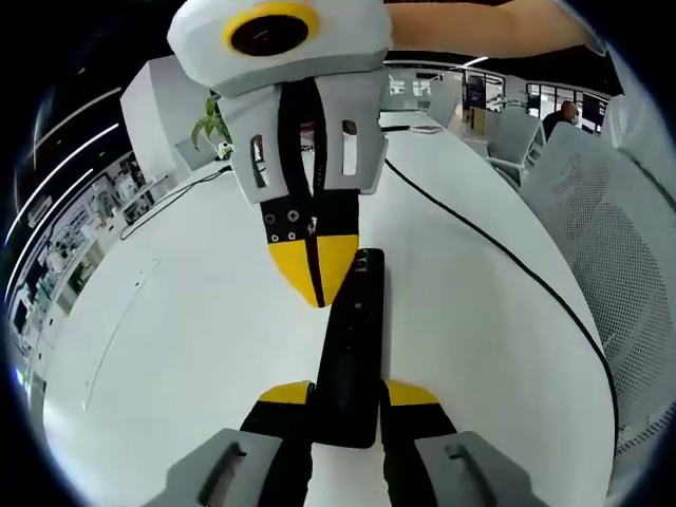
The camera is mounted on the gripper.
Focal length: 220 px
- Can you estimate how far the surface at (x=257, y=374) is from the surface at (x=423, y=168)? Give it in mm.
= 378
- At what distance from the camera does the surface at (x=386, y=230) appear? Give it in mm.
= 232
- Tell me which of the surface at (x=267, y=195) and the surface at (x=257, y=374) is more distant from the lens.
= surface at (x=257, y=374)
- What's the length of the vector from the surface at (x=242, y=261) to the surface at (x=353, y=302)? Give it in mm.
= 147
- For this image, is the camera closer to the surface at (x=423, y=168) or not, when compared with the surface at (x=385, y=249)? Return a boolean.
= false
